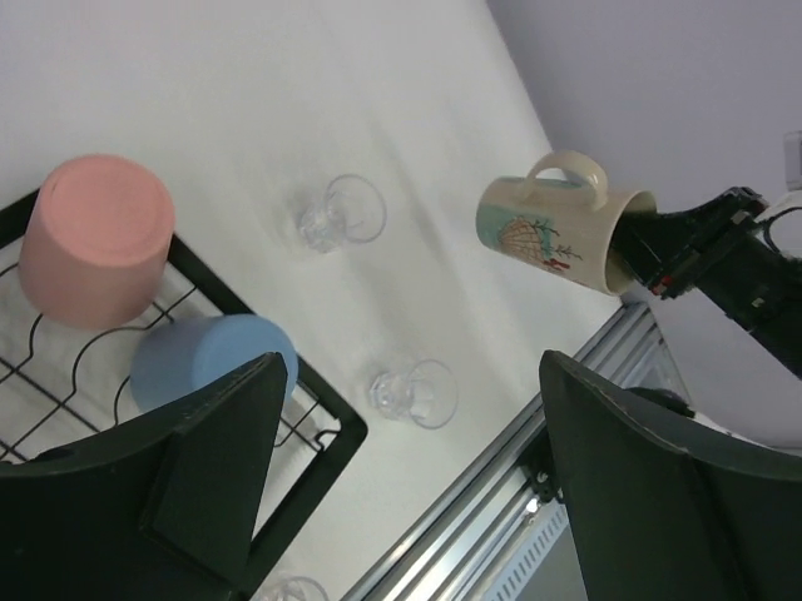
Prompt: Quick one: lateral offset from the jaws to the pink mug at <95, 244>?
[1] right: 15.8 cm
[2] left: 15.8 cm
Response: [2]

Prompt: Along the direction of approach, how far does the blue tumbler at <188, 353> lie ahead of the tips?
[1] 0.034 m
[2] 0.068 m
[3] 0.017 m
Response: [2]

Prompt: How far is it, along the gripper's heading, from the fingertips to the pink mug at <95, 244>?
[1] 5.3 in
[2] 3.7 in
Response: [2]

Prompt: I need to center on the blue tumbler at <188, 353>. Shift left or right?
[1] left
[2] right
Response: [1]

